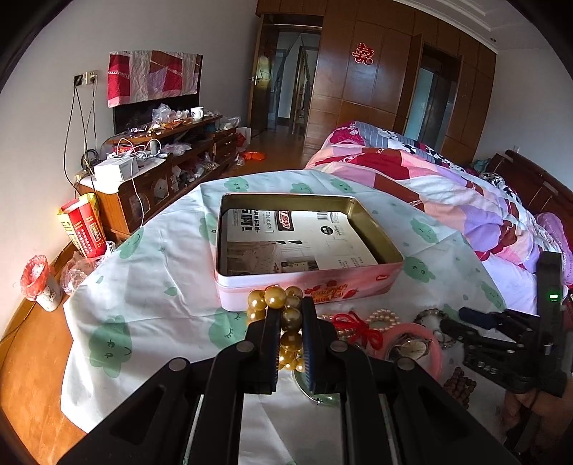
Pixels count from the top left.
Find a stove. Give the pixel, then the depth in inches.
I can't spot any stove.
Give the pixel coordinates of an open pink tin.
[358, 289]
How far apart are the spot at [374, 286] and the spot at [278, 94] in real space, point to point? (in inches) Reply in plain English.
Around 187.4 inches, point to point.
